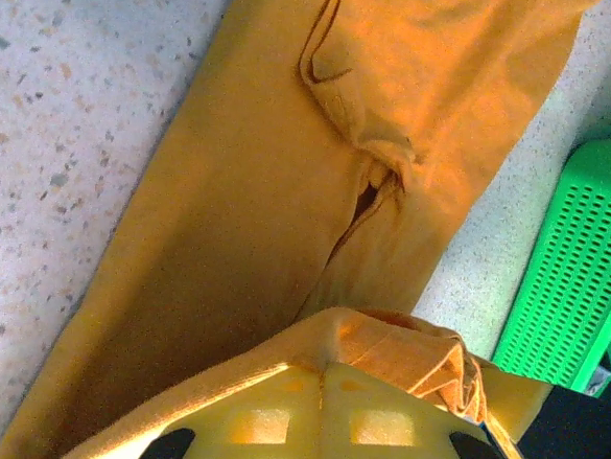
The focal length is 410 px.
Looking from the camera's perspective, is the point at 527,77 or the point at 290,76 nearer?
the point at 290,76

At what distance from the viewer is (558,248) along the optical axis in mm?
387

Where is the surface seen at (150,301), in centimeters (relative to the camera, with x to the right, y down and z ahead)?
(-6.1, 2.9, 16.1)

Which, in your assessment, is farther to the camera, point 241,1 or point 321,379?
point 241,1

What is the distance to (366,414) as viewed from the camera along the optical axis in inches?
2.73

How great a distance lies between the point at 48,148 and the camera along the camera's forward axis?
12.2 centimetres

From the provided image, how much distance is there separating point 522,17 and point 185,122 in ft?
0.622

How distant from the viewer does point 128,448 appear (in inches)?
4.31

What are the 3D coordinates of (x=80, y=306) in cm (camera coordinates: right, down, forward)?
(-8.1, 2.8, 14.6)

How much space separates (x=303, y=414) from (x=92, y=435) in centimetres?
14.5

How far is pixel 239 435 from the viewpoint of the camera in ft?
0.231

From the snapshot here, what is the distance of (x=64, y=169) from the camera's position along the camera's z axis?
127mm

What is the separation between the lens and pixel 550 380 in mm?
407

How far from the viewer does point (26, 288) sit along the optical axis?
0.436ft

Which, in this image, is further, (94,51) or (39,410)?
(39,410)

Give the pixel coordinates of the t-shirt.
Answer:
(399,347)

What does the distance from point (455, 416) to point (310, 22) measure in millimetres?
142

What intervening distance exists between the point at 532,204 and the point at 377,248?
225mm
